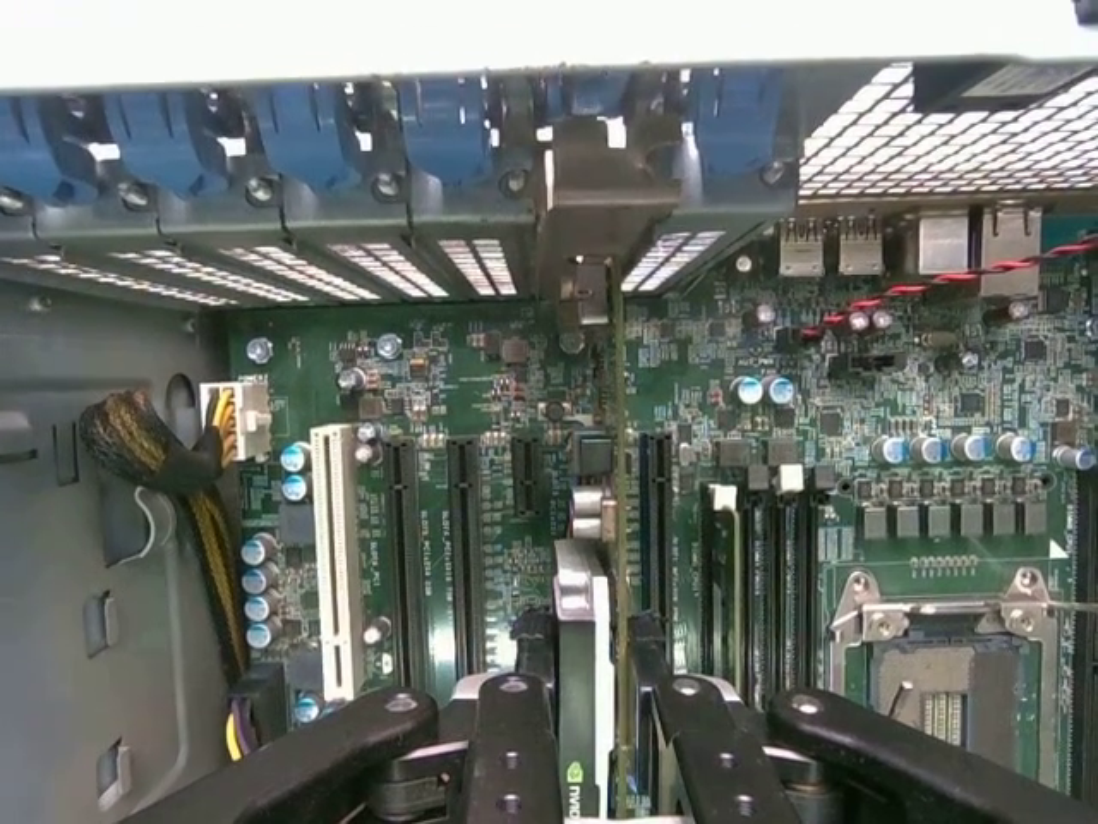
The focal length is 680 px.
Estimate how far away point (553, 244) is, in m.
0.124
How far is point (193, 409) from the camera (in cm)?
20.5
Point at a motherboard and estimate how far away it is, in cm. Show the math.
Location: (848, 498)
Endpoints: (242, 499), (1077, 523)
Size in the image = √((1077 - 242)² + (523 - 499)²) = 835 px
Real size ≈ 27.2 cm
Distance = focal length × real size / size in the image = 680 × 27.2 / 835 = 22.2 cm
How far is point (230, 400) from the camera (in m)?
0.194
